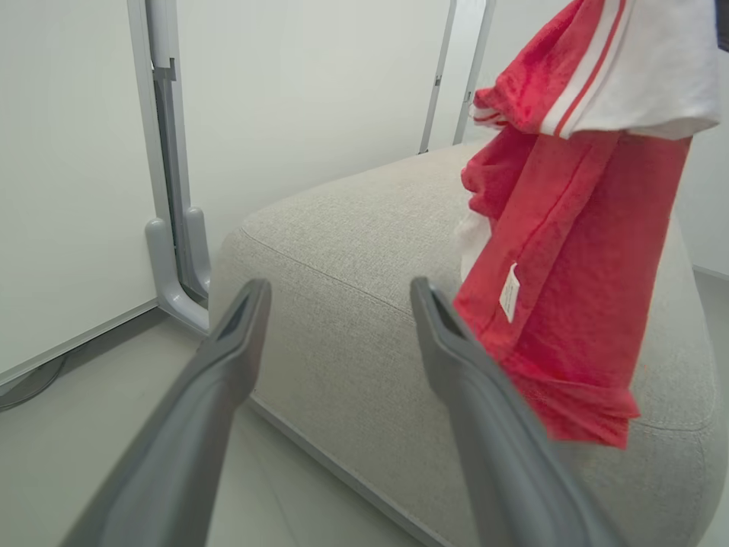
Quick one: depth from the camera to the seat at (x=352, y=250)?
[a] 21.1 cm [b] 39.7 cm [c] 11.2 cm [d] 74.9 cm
b
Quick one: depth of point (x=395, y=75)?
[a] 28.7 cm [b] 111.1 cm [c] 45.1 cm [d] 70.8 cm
b
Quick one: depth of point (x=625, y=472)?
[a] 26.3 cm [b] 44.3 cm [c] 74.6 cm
a
